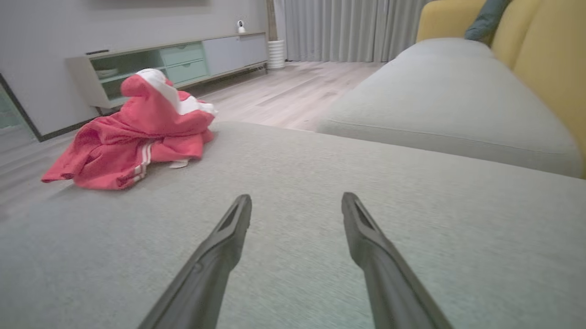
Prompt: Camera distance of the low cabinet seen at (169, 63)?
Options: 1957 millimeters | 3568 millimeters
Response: 1957 millimeters

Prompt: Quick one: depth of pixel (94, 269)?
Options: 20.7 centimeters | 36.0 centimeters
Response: 20.7 centimeters

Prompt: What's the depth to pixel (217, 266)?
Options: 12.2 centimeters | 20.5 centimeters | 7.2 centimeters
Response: 7.2 centimeters

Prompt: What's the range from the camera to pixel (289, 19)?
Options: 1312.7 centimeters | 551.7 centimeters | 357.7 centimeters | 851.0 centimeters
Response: 357.7 centimeters

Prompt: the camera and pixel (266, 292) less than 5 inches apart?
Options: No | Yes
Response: No

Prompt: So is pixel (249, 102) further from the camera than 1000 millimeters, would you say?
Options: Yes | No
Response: Yes

